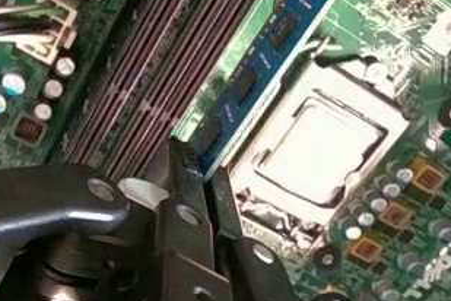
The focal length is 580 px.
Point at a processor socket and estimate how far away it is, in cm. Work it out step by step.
Position in the image: (330, 129)
Edges: (254, 223), (367, 85)
Apparent size = sqrt((367 - 254)^2 + (223 - 85)^2) = 178 px
Physical size: about 6.5 cm
Depth = focal length * physical size / apparent size = 580 * 6.5 / 178 = 21.2 cm
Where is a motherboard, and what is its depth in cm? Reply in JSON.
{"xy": [383, 47], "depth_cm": 19.6}
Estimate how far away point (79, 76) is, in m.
0.191
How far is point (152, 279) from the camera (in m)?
0.102
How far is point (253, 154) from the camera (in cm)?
21.1
